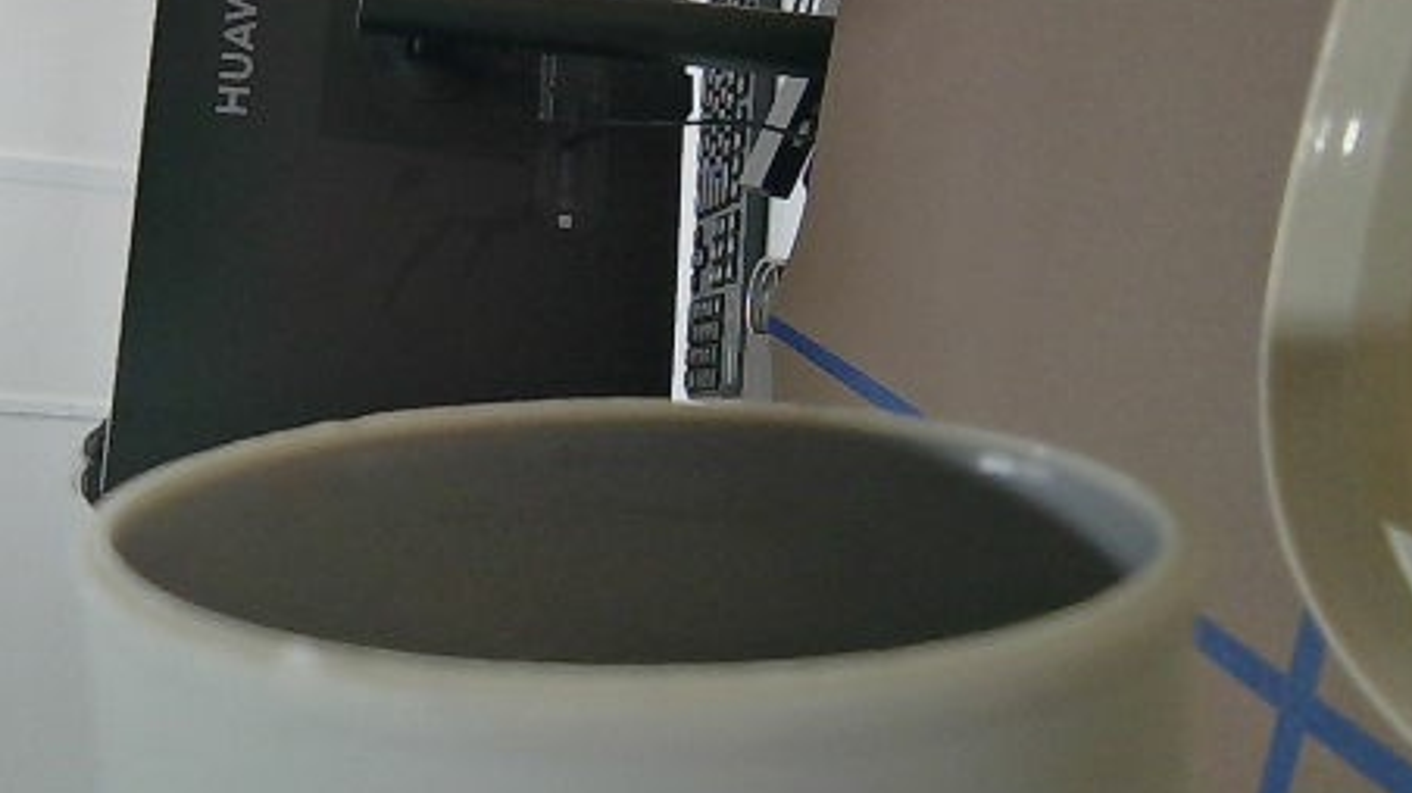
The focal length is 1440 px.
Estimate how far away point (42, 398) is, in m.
2.637
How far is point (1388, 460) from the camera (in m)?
0.179
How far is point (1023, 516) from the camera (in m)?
0.149
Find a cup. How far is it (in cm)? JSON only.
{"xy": [560, 735], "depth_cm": 8.0}
